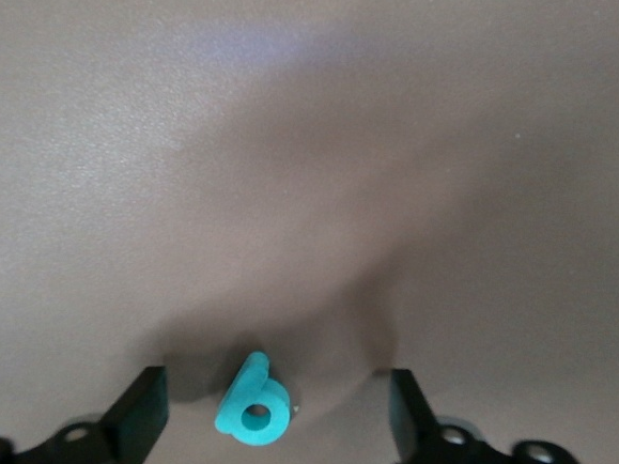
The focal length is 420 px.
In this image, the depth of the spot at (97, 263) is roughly fourteen centimetres.
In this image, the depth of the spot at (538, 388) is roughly fifteen centimetres.
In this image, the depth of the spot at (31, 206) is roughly fourteen centimetres.
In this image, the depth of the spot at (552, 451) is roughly ten centimetres.
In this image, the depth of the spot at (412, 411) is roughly twelve centimetres.
